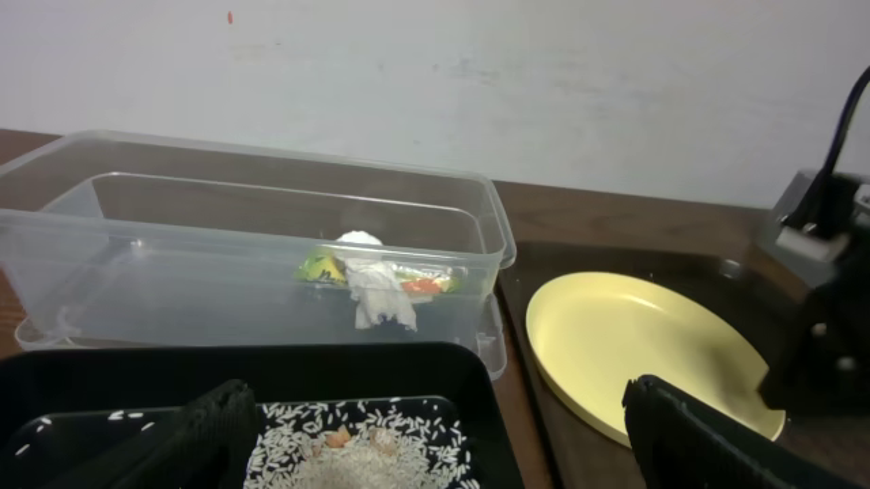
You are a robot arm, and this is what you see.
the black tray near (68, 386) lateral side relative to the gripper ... Left
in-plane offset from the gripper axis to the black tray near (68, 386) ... 0.200 metres to the left, 0.101 metres down
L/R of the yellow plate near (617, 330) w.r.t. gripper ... Right
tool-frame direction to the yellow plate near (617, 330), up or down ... Down
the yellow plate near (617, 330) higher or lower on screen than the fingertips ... Higher
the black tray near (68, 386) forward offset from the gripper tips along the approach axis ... 0.108 metres
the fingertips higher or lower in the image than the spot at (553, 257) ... Lower
